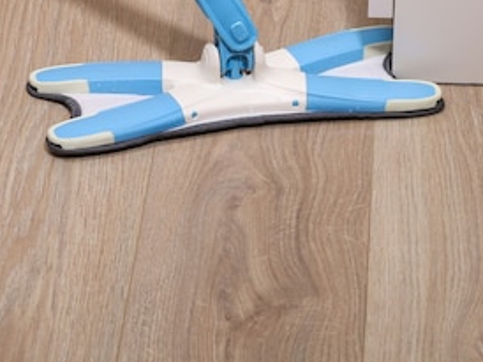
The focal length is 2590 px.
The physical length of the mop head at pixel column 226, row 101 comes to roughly 0.36 meters.
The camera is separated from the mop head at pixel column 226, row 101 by 2.29 meters.
